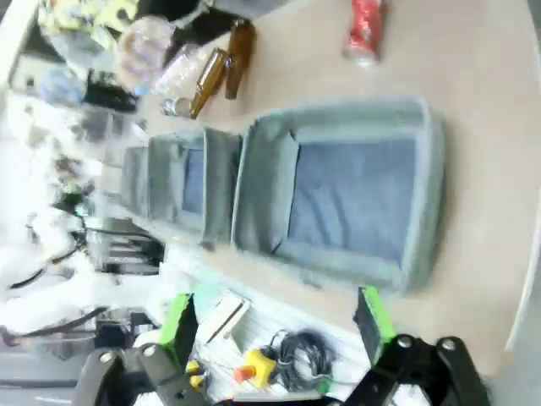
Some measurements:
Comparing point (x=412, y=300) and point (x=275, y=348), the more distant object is point (x=275, y=348).
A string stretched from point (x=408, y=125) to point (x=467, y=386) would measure 33.3 cm.
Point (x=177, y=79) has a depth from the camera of 86.2 cm.
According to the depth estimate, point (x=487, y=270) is 27.0 cm from the camera.
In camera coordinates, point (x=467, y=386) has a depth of 6.7 cm.
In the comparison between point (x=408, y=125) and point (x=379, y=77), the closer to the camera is point (x=408, y=125).
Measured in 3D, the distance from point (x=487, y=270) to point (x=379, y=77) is 29.7 cm.
